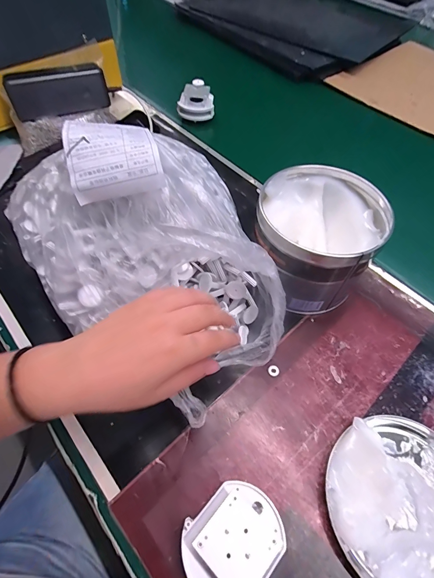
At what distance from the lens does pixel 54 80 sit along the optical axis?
41.7cm

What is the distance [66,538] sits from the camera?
0.355 m

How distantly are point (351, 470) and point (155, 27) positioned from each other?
4.167ft

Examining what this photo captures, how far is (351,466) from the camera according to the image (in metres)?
0.250

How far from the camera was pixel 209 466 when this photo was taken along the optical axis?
26.1 centimetres

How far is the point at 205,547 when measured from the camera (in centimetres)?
19.9

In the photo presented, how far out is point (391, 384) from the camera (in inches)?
12.07

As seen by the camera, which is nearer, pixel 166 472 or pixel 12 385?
pixel 12 385

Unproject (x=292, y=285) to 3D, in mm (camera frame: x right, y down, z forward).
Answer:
(85, -4, 349)

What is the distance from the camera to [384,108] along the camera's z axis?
62.0 cm

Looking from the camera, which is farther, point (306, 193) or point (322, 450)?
point (306, 193)

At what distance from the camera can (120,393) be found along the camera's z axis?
0.212 meters

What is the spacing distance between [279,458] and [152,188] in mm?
253

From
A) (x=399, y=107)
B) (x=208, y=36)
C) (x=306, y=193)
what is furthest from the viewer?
(x=208, y=36)

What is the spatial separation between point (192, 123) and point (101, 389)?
51.5 cm

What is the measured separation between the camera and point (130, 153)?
0.248m

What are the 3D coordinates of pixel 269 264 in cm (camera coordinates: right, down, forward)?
(4.5, -2.1, 26.6)

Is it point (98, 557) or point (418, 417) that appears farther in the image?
point (98, 557)

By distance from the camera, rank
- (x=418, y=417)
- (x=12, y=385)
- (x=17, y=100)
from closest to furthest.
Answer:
(x=12, y=385), (x=418, y=417), (x=17, y=100)

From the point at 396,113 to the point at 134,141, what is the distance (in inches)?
23.84

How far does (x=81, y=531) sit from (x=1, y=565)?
81 millimetres

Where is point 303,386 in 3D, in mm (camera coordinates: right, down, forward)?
(84, 96, 303)

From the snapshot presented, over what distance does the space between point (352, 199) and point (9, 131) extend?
0.520 meters
